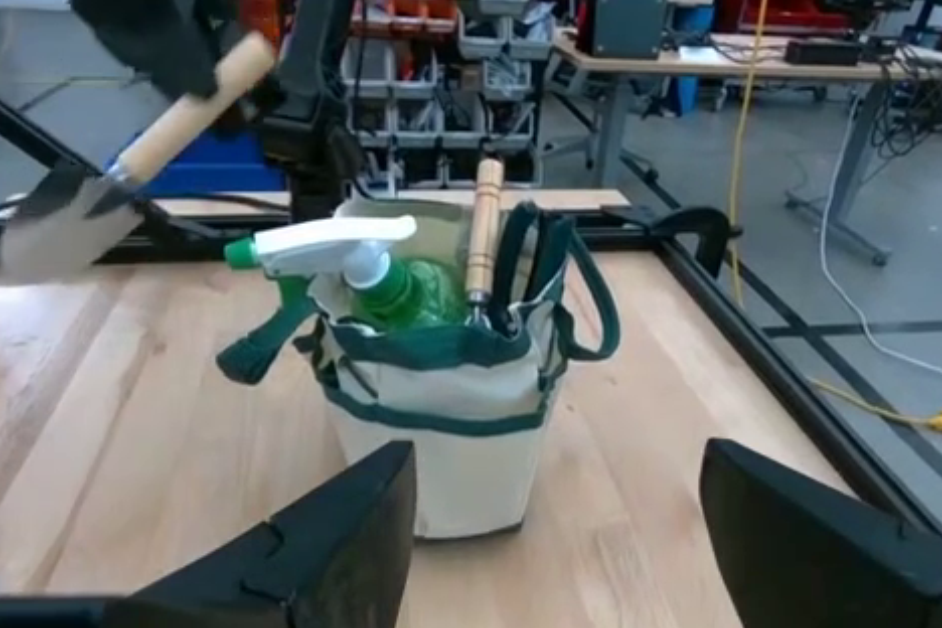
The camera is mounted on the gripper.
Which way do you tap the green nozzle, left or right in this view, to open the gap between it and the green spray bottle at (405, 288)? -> Left
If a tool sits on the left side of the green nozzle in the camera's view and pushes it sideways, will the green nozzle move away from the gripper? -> No
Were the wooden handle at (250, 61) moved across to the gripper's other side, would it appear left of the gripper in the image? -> No
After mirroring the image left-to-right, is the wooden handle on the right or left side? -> Right
